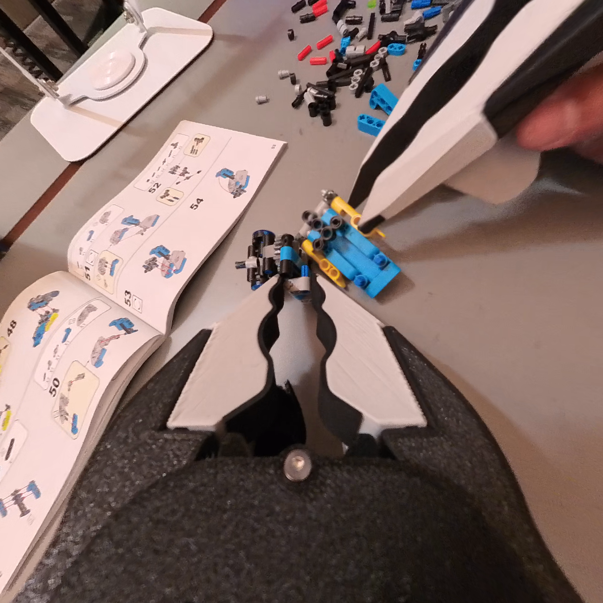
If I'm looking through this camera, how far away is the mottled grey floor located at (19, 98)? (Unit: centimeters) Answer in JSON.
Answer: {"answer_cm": 188}
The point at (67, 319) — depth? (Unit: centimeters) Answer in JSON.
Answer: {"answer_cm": 18}
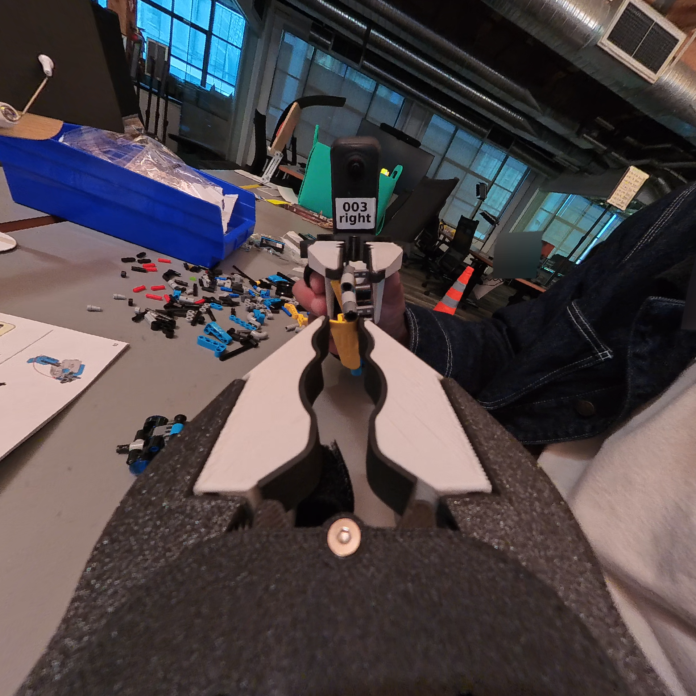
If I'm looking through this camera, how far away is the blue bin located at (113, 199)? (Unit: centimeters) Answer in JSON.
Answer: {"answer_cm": 40}
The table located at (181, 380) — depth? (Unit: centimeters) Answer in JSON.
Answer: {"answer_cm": 27}
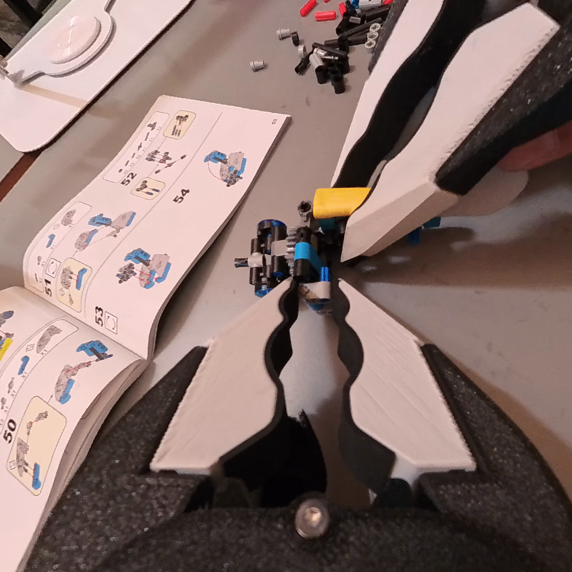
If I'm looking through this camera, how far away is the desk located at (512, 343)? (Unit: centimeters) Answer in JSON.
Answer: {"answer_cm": 13}
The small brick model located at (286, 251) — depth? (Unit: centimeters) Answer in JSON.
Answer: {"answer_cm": 15}
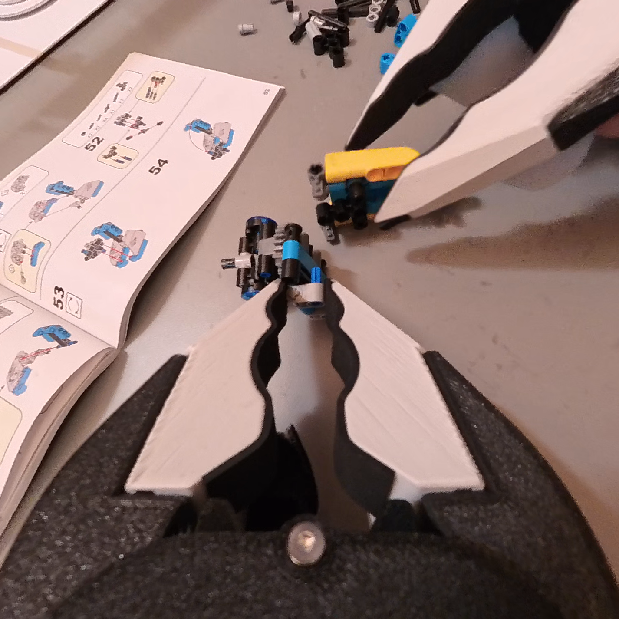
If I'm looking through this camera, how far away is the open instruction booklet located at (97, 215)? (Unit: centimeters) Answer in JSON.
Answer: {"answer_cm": 20}
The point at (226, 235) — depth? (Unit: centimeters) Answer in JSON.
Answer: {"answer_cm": 19}
